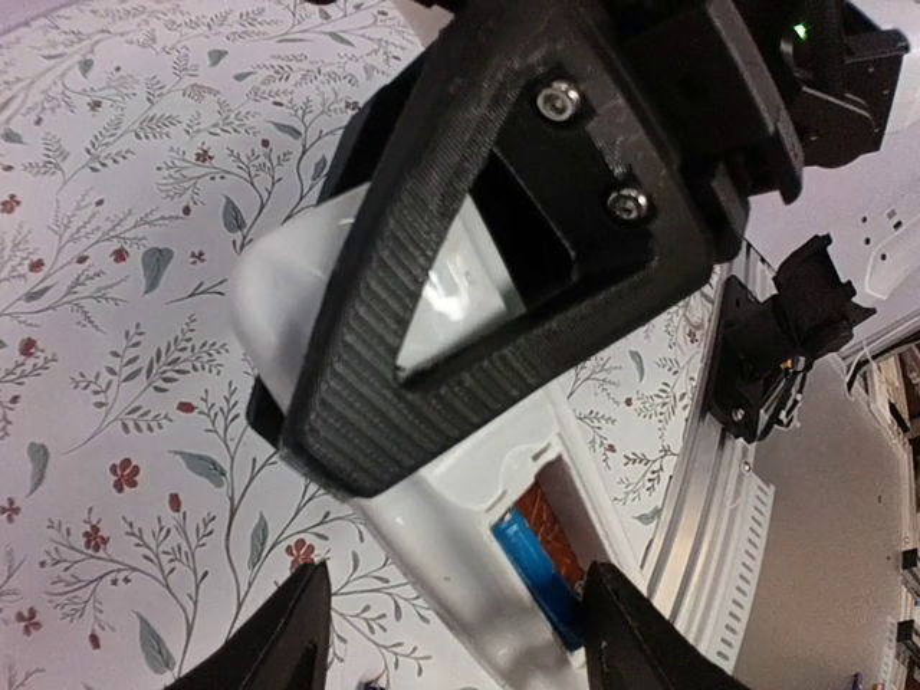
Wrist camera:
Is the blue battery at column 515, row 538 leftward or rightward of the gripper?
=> Right
